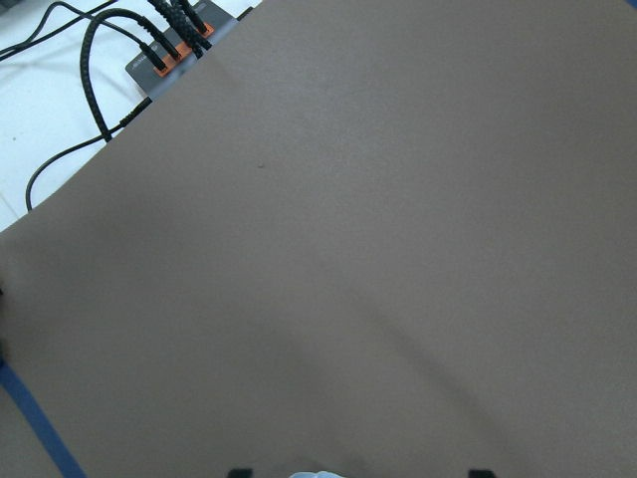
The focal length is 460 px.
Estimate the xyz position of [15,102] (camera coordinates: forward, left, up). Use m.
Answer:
(0.419, 0.278, 0.124)

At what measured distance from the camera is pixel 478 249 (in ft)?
0.781

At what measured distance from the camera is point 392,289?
0.788 feet

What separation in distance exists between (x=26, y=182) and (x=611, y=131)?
17.27 inches

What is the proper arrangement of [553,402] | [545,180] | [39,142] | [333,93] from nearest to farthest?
[553,402] → [545,180] → [333,93] → [39,142]

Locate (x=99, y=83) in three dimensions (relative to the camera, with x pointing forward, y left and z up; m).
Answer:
(0.410, 0.197, 0.138)

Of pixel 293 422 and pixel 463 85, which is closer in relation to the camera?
pixel 293 422

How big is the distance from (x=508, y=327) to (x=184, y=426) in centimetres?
17.3

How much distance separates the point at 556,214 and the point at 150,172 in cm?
22.6

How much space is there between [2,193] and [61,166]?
0.059 m

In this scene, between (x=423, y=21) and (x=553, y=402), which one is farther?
(x=423, y=21)

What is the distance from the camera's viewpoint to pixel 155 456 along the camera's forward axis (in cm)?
23.9

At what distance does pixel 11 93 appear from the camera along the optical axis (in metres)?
0.421

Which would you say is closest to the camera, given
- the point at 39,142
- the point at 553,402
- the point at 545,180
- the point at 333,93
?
the point at 553,402

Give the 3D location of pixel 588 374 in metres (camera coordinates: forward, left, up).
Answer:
(0.219, -0.128, -0.065)

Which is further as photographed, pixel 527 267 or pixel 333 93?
pixel 333 93

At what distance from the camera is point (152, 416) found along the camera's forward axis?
0.798 feet

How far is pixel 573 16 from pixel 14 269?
0.351 m

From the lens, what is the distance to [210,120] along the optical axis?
273 millimetres

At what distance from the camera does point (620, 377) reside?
0.216 metres

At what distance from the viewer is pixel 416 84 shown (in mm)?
261

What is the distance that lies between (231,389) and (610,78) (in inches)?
10.29

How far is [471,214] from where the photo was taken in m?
0.242
